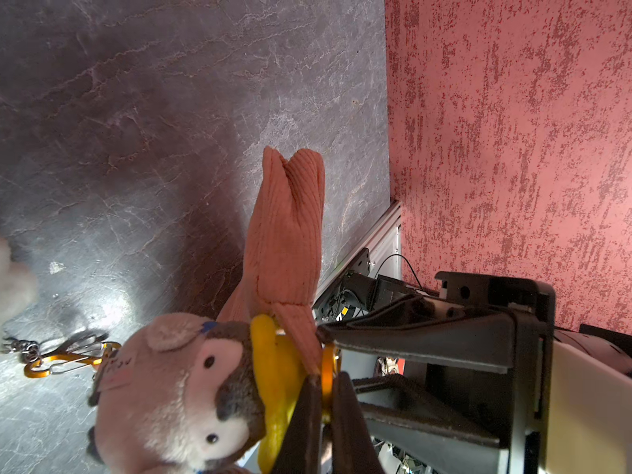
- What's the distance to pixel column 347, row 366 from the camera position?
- I'd estimate 49.4 cm.
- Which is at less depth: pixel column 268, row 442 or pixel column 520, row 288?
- I'd say pixel column 268, row 442.
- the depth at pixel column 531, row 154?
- Maybe 52.1 cm.
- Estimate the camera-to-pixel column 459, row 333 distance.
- Depth: 11.2 cm.
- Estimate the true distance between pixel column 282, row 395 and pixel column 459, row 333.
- Somewhere around 7.7 cm.
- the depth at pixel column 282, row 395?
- About 9.7 cm from the camera.
